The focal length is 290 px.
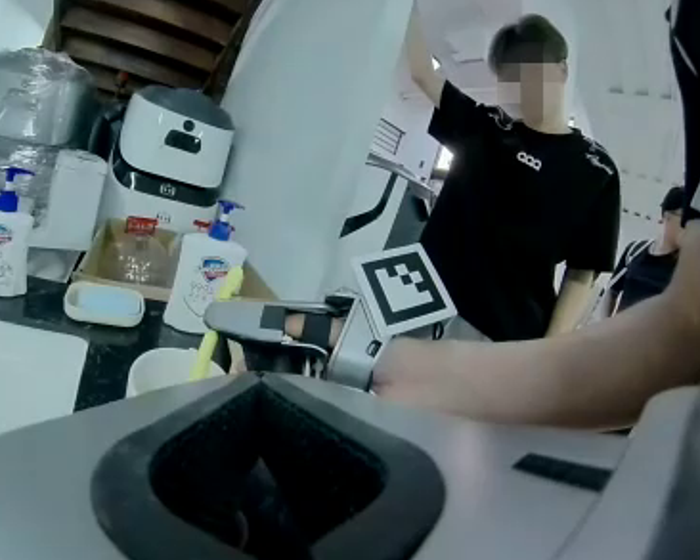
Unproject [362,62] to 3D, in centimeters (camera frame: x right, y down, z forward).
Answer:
(7.6, -62.7, 72.3)

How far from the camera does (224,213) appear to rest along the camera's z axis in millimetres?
354

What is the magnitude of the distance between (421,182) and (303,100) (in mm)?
660

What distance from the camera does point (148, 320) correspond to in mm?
343

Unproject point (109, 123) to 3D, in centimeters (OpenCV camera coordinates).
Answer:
(-155.1, -103.4, 127.9)

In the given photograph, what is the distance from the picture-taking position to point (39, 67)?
1.681 ft

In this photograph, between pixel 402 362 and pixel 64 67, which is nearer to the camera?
pixel 402 362

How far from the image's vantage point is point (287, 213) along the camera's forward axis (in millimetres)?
930

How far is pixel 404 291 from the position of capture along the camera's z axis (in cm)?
21.7

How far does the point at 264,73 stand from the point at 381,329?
1620 mm

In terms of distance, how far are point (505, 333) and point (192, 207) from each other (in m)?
1.251

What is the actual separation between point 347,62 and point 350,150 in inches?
12.47

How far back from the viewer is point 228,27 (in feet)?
4.325

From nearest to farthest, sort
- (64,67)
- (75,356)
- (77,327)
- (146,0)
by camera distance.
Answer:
1. (75,356)
2. (77,327)
3. (64,67)
4. (146,0)

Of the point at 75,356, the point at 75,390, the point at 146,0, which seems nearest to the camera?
the point at 75,390

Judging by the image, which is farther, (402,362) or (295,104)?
(295,104)

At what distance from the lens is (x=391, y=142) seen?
572.1cm

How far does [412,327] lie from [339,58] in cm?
96.5

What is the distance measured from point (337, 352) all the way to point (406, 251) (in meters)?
0.096

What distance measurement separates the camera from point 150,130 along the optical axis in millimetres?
883

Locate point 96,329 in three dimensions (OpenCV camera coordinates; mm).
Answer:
(-305, 78, 271)

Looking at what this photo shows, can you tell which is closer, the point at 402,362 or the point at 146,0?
the point at 402,362

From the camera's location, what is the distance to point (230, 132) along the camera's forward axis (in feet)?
3.852
